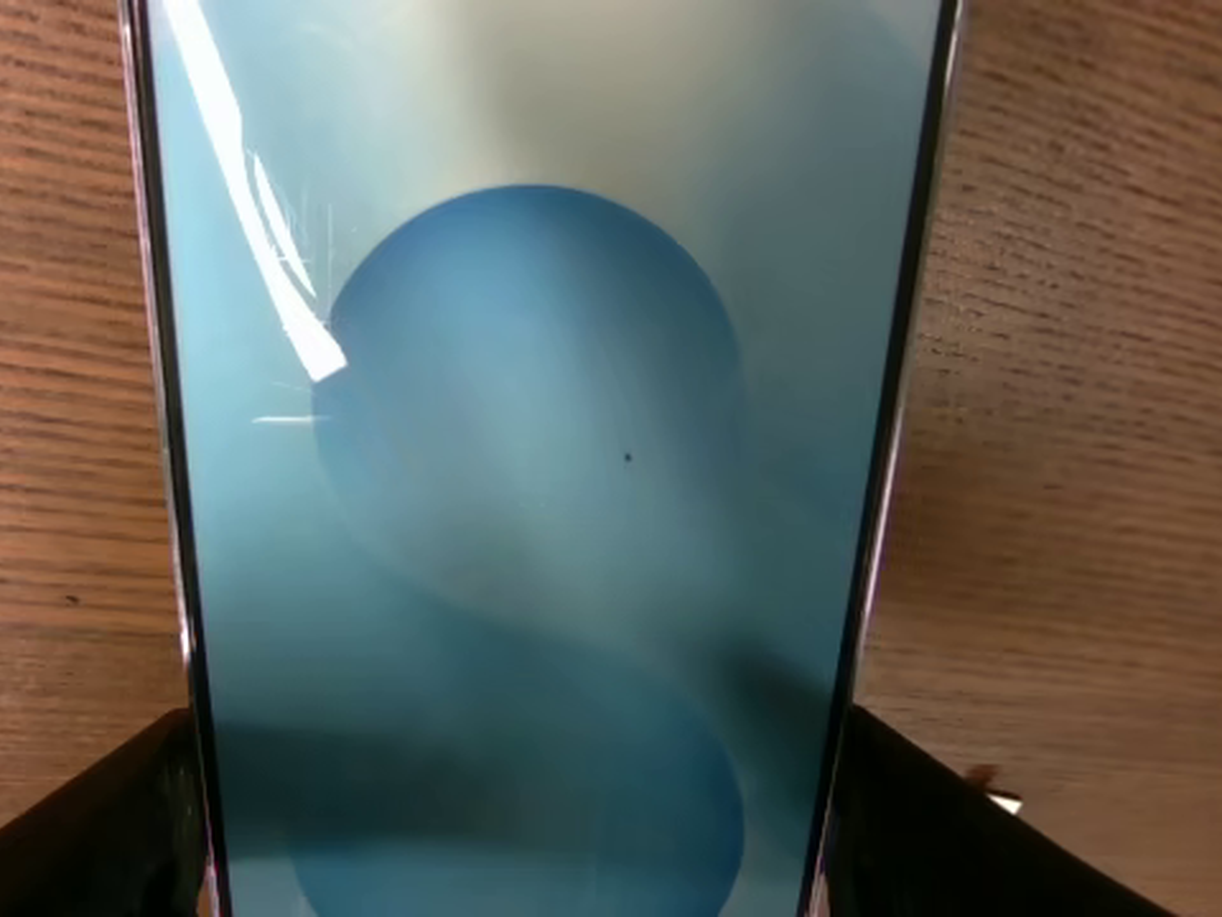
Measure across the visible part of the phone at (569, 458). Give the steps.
Real size: about 6.8 cm
Edges: (166, 458), (889, 458)
Apparent size = 889 - 166 = 723 px
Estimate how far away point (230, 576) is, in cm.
7.9
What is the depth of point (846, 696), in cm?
8.8
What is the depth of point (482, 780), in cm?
8.6
